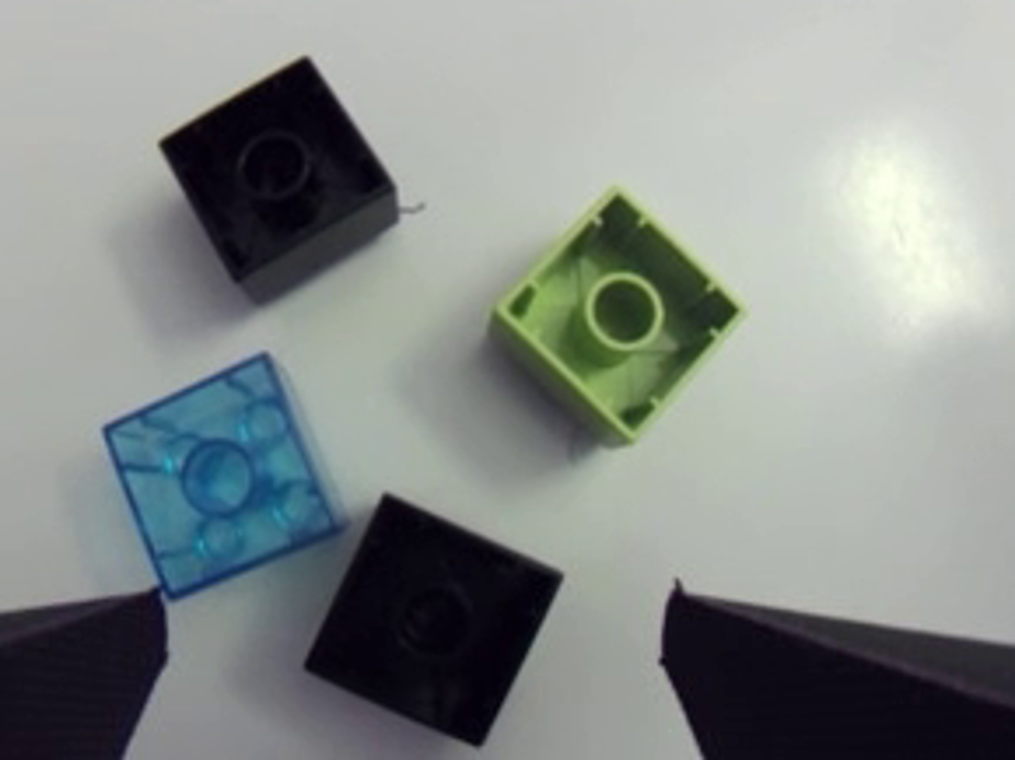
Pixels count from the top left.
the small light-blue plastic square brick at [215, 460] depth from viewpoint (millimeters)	127
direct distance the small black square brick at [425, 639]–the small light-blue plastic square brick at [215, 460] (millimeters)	45
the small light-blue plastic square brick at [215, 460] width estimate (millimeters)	31
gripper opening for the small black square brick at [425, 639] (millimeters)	31
